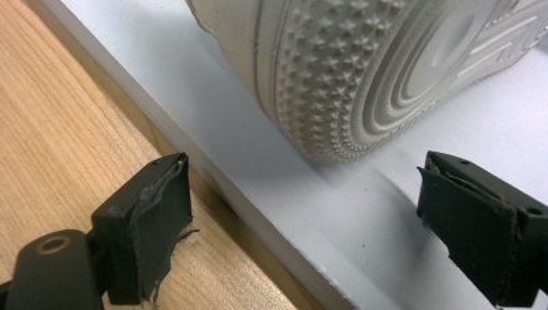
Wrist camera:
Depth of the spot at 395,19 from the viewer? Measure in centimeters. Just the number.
4.9
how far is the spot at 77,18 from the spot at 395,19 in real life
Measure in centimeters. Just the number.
12.9
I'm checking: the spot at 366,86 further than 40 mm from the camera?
Yep.
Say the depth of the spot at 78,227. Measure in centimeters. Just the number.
9.9
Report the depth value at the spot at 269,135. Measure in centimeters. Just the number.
10.9
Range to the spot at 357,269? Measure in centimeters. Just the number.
8.9
